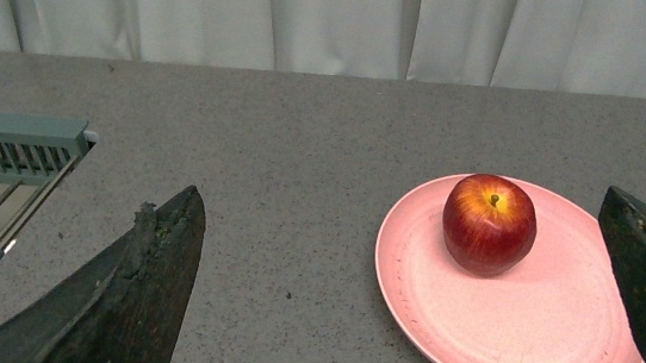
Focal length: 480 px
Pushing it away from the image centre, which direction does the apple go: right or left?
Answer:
right
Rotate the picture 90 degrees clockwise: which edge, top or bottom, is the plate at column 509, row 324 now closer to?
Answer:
bottom
